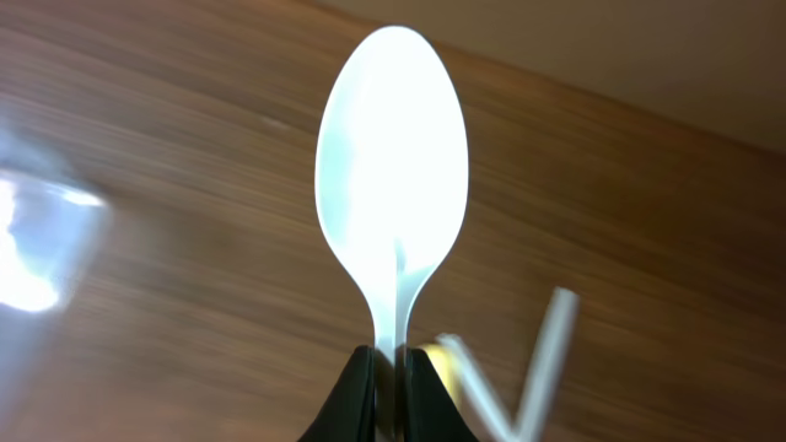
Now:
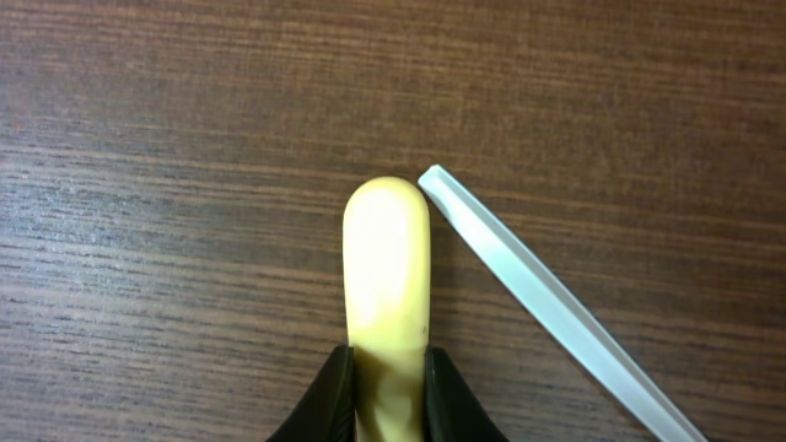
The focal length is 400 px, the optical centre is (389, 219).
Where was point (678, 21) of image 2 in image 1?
[570, 284]
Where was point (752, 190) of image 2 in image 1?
[585, 367]
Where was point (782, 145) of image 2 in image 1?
[601, 349]
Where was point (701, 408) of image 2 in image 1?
out of view
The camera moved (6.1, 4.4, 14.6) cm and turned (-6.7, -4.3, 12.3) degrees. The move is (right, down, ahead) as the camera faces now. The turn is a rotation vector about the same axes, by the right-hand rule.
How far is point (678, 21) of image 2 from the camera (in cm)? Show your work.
Same point in image 1: (570, 284)
Lens distortion: small
Without the rotation = (570, 284) rotated by (6.7, 4.3, -12.3) degrees = (611, 194)
Shift in y = 194 − 21 = 173 px
Pixels from centre = 194 − 219 = -25 px
Depth = (focal length × move down − pixels from centre × move ahead) ÷ shift = (400 × 4.4 − (-25) × 14.6) ÷ 173 = (1760 − (-365)) ÷ 173 = 2125 ÷ 173 = 12.3 cm
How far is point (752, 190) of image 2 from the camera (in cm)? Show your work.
Same point in image 1: (585, 367)
Lens distortion: small
Without the rotation = (585, 367) rotated by (6.7, 4.3, -12.3) degrees = (640, 273)
Shift in x = 640 − 752 = -112 px
Pixels from centre = 640 − 389 = 251 px
Depth = (focal length × move right − pixels from centre × move ahead) ÷ shift = (400 × 6.1 − 251 × 14.6) ÷ (-112) = (2440 − 3664.6) ÷ (-112) = -1224.6 ÷ (-112) = 10.9 cm
